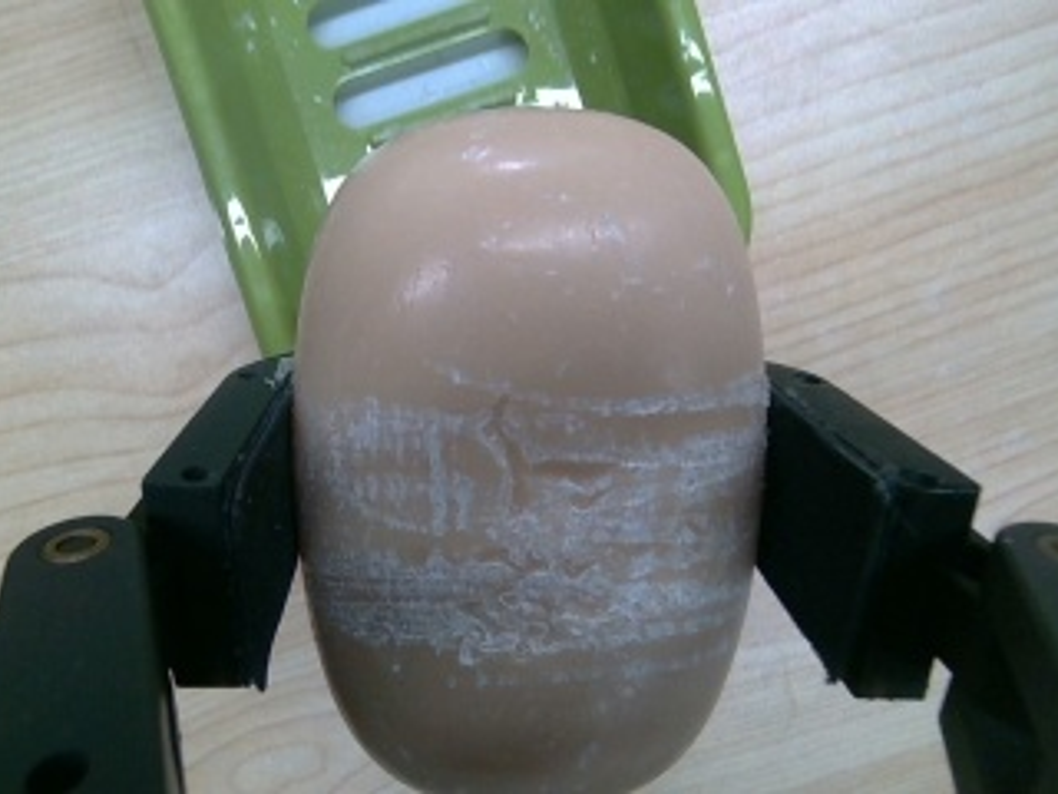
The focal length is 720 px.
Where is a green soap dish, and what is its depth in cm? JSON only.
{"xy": [309, 77], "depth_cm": 15.6}
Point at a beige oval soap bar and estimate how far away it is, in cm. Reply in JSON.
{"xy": [530, 388], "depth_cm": 6.8}
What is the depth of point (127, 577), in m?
0.064
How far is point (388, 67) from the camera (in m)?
0.158
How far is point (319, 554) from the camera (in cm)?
8.3
